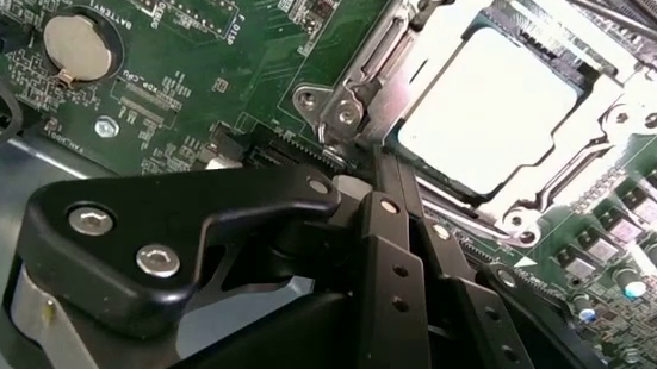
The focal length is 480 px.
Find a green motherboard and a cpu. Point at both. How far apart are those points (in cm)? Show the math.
Green motherboard: at (208, 64), depth ≈ 14.6 cm
Cpu: at (487, 112), depth ≈ 14.1 cm
Offset across the image ≈ 8.6 cm
Depth offset = 14.6 - 14.1 = 0.5 cm
Distance = √(offset across the image² + depth offset²) = √(8.6² + 0.5²) = 8.6 cm
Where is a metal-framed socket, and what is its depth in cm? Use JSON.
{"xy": [619, 118], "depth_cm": 14.3}
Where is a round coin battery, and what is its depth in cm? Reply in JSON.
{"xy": [75, 48], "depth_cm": 14.0}
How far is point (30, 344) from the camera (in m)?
0.08
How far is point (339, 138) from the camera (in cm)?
15.2
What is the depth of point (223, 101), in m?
0.15
